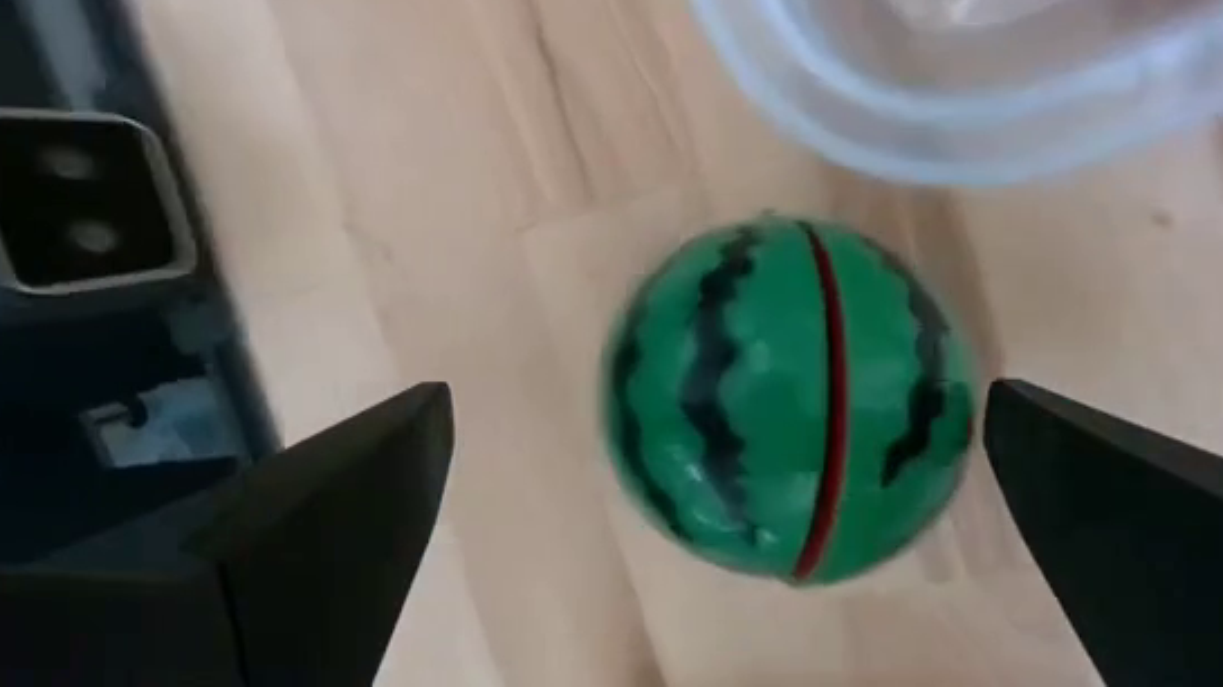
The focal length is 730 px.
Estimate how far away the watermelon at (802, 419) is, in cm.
10.7
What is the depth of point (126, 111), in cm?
19.3
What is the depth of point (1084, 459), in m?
0.09
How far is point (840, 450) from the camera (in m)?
0.10
